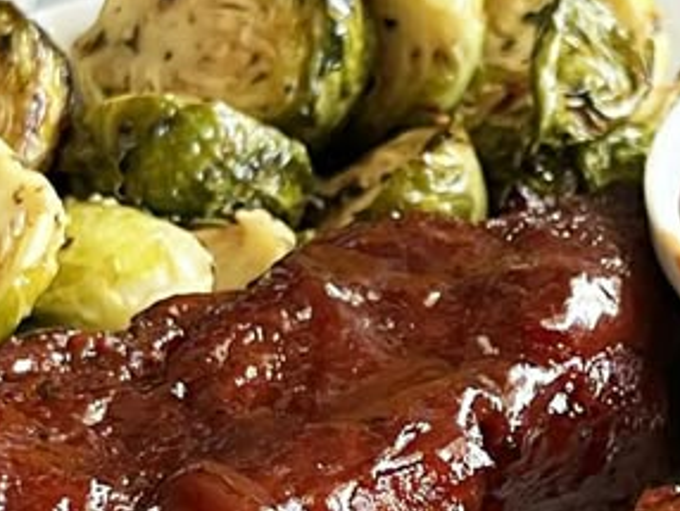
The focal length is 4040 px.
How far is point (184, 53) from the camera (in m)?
0.53
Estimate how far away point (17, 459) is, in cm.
44.5
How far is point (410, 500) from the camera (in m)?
0.44
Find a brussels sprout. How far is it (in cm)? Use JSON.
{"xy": [238, 27], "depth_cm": 52.1}
